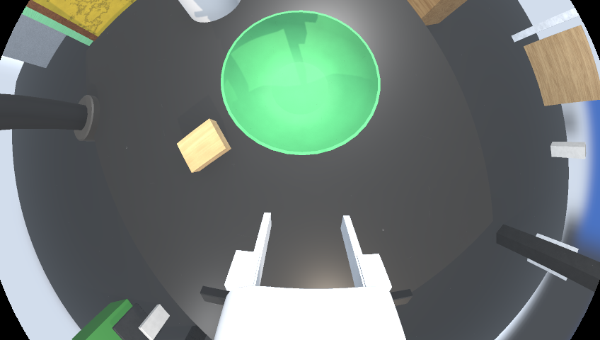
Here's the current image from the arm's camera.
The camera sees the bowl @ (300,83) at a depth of 23.4 cm.
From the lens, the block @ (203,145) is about 21.8 cm away.
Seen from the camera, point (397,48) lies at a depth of 23.8 cm.
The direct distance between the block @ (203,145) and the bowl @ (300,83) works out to 14.2 cm.
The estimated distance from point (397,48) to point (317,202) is 25.9 cm.
